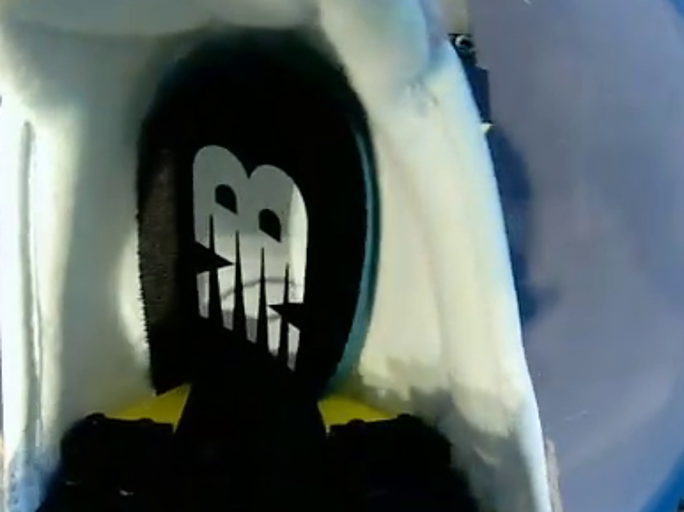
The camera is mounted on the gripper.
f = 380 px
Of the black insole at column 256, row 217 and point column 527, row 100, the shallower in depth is the black insole at column 256, row 217.
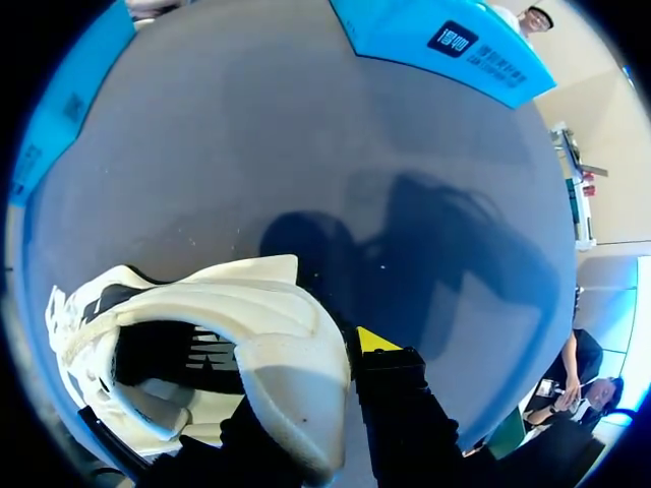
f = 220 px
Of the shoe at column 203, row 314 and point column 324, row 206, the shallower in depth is the shoe at column 203, row 314.
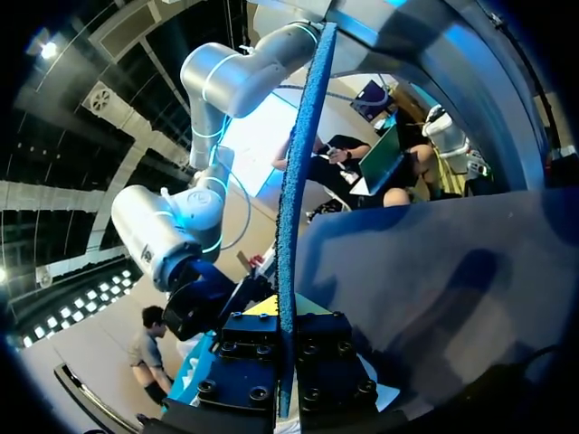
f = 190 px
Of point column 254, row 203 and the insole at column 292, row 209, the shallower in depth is the insole at column 292, row 209.
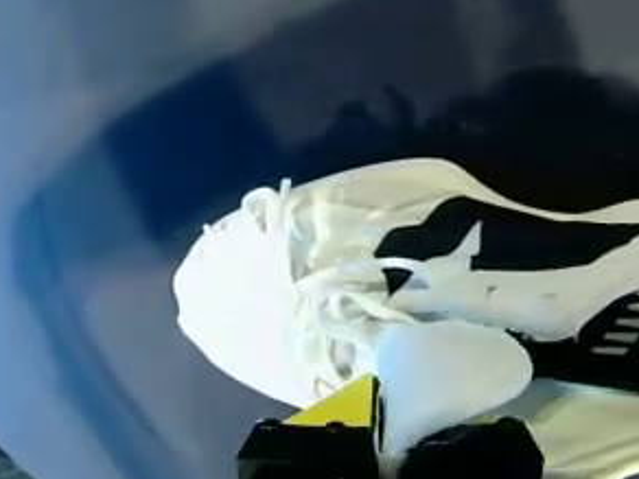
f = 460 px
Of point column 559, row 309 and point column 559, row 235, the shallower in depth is point column 559, row 309.
